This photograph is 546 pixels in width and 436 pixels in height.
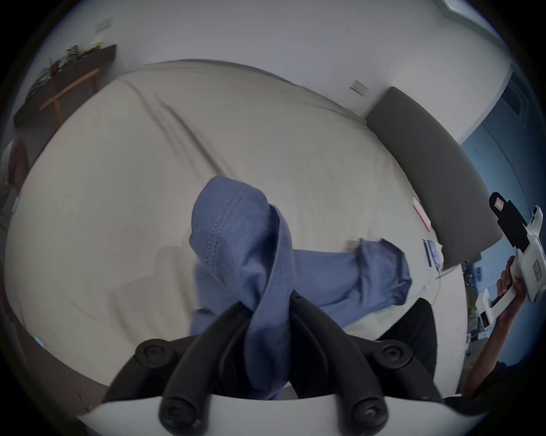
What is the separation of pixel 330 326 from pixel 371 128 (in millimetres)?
1692

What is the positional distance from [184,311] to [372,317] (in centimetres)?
36.0

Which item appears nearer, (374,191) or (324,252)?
(324,252)

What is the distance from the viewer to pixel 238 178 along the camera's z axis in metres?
0.32

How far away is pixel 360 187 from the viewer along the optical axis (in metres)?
0.49

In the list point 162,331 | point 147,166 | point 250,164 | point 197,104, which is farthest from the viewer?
point 197,104

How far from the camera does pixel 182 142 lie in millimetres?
307

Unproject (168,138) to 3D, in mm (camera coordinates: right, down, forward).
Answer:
(-249, -191, 299)

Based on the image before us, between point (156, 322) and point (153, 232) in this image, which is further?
point (153, 232)

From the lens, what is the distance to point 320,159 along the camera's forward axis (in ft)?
1.55

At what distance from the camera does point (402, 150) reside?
0.92 metres

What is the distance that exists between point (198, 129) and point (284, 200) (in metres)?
0.29

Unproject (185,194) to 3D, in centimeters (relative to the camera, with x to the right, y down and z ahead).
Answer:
(-15.5, -4.4, 25.7)

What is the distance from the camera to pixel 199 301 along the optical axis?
0.19 m

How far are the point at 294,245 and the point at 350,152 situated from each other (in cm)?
54.6

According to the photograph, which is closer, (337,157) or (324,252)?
(324,252)

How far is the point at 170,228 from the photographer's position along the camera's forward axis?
0.726 ft

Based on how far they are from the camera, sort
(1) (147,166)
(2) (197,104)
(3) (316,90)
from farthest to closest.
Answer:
(3) (316,90) > (2) (197,104) > (1) (147,166)

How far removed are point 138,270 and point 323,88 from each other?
5.154 ft

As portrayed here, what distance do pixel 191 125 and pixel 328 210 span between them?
16.27 inches

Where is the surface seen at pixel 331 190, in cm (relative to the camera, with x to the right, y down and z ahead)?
(15.5, -7.5, 41.3)

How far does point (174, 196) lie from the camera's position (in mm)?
247

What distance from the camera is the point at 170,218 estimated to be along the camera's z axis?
0.747ft
